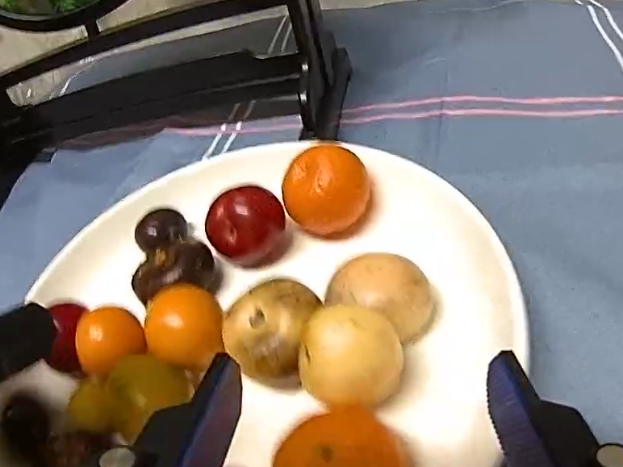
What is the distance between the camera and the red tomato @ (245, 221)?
9.3 in
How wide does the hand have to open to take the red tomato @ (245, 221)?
1.6 in
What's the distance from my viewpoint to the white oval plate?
9.3 in
